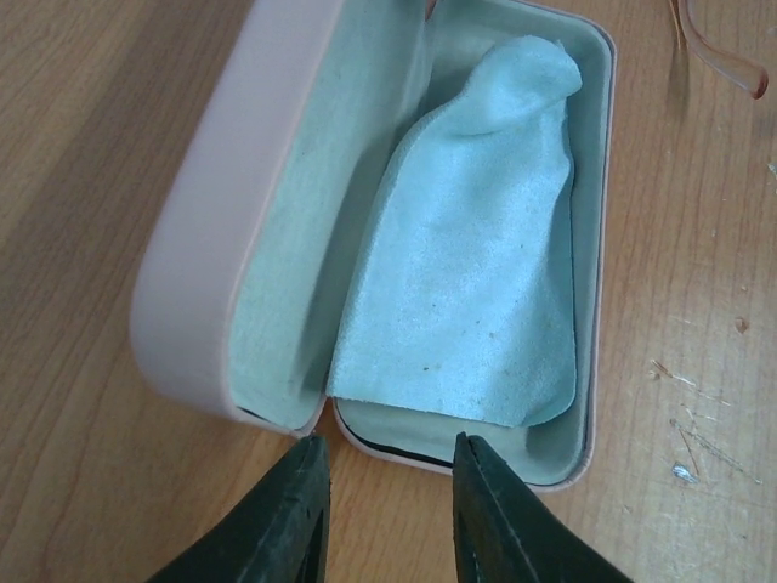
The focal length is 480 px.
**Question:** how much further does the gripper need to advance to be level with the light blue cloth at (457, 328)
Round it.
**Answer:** That'd be 4cm.

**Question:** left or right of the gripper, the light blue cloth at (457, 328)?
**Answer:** Should be right.

